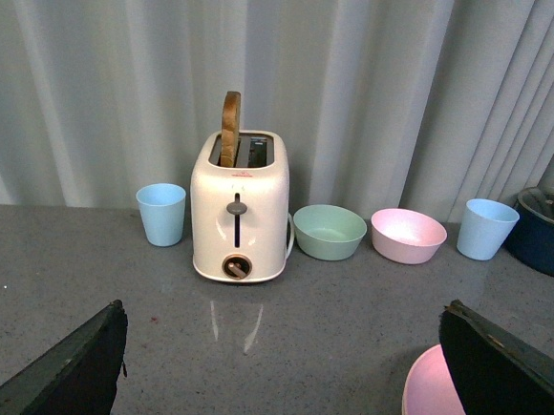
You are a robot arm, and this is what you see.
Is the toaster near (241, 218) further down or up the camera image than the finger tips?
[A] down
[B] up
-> B
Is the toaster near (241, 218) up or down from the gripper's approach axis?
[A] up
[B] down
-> B
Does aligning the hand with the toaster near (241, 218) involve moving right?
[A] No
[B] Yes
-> A
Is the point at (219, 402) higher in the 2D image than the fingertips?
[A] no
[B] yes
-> A
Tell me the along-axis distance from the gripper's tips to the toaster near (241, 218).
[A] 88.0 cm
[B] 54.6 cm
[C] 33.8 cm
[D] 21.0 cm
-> C
